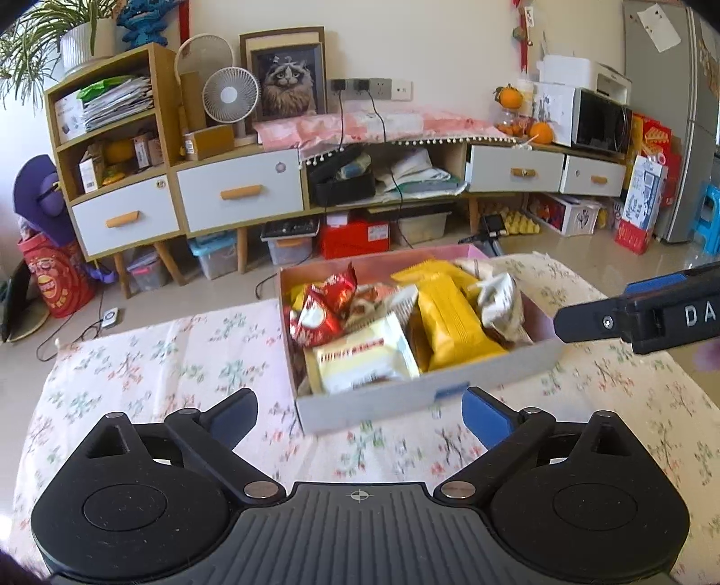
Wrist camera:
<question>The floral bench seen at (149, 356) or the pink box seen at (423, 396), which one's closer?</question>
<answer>The pink box.</answer>
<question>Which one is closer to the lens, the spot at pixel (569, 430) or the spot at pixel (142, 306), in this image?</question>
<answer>The spot at pixel (569, 430).</answer>
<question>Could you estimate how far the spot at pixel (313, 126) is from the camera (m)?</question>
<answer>0.891 m.</answer>
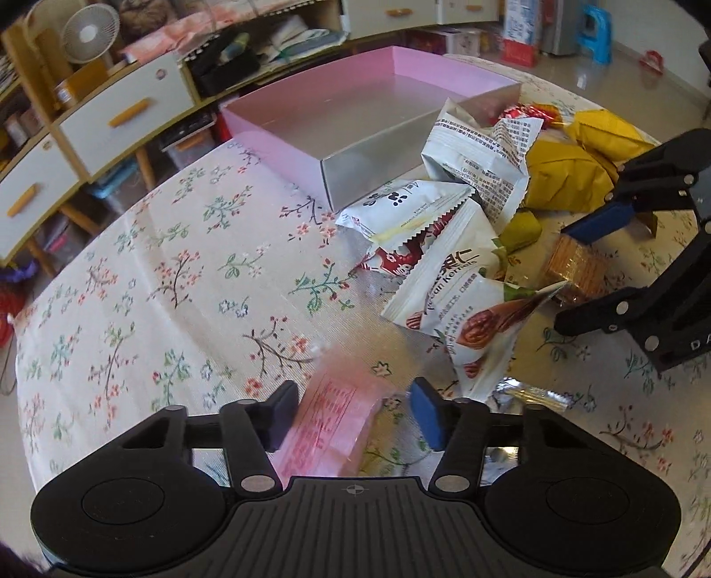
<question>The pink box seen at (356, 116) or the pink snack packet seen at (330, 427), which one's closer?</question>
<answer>The pink snack packet.</answer>
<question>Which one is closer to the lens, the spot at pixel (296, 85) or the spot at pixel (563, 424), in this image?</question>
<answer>The spot at pixel (563, 424).</answer>
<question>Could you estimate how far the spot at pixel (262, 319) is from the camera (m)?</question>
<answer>0.200 m.</answer>
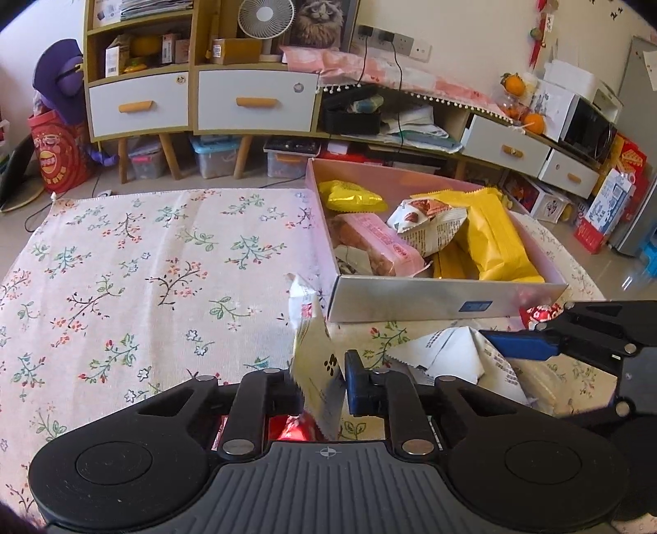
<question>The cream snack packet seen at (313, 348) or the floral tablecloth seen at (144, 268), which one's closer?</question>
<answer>The cream snack packet.</answer>
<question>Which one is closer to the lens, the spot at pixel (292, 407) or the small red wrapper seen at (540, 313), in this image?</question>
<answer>The spot at pixel (292, 407).</answer>
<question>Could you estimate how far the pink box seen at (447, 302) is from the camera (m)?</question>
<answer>0.229 m.</answer>
